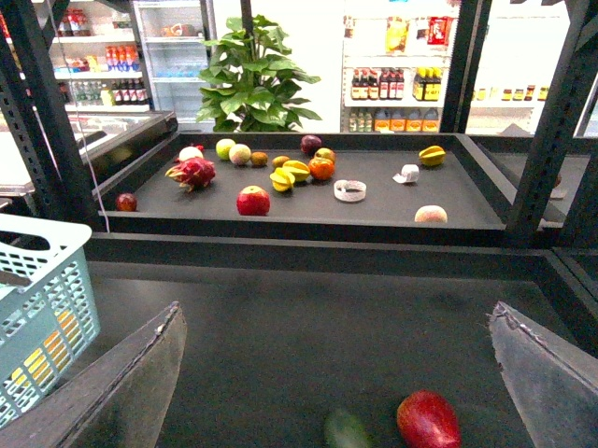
Operator: How much more distant from the viewpoint is pixel (147, 167) than pixel (548, 280)? (Unit: centimeters)
Robot: Around 52 cm.
Operator: distance pixel (245, 428) and pixel (548, 280)
(Unit: centimeters)
Robot: Around 66 cm.
Operator: How far does the camera sit from pixel (508, 315)? (Unit: centimeters)
Robot: Around 9 cm.
